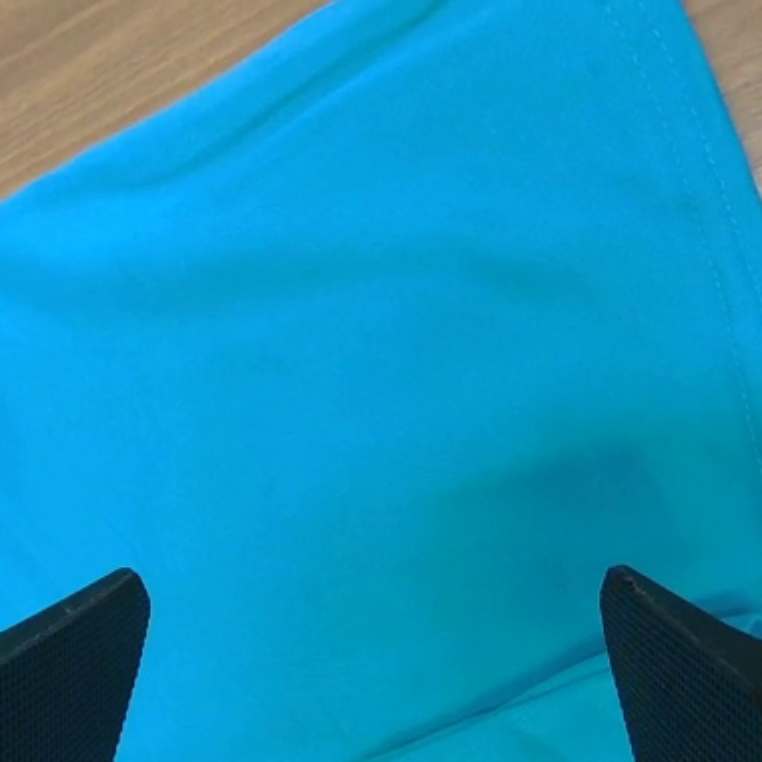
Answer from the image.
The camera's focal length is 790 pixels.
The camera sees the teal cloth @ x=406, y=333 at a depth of 22.5 centimeters.
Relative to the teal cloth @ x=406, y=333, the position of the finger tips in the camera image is lower.
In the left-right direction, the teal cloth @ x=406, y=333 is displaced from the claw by 0.8 centimeters right.
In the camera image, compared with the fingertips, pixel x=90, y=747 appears lower.
